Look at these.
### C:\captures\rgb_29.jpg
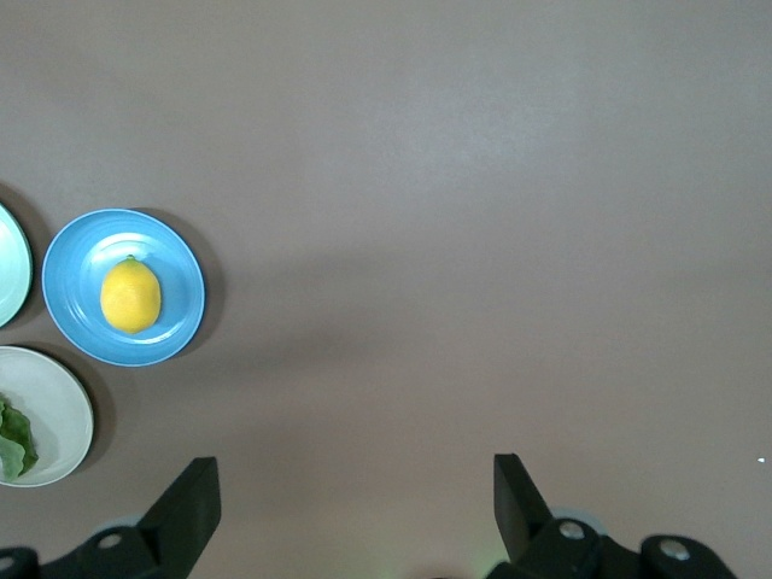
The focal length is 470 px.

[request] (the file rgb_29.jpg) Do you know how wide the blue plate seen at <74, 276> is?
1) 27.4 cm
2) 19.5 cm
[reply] 2
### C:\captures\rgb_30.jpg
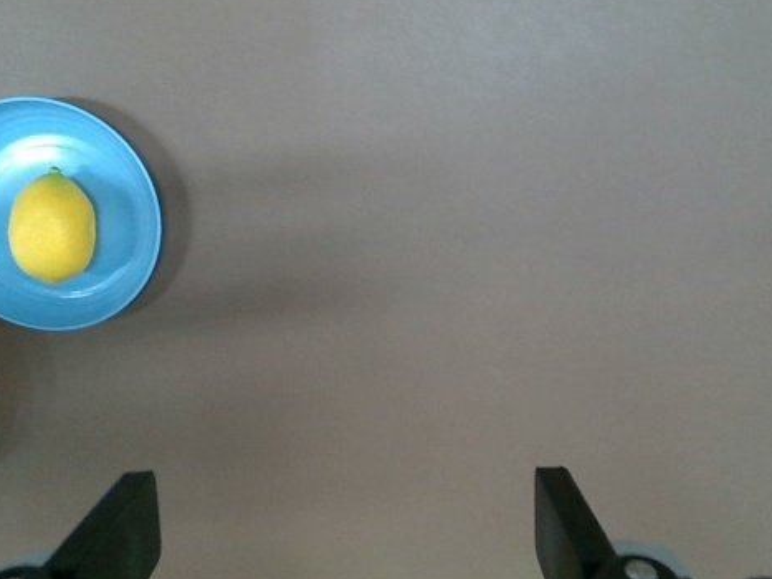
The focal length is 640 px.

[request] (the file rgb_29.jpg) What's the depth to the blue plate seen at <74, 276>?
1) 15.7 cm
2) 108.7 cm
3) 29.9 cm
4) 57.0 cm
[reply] 4
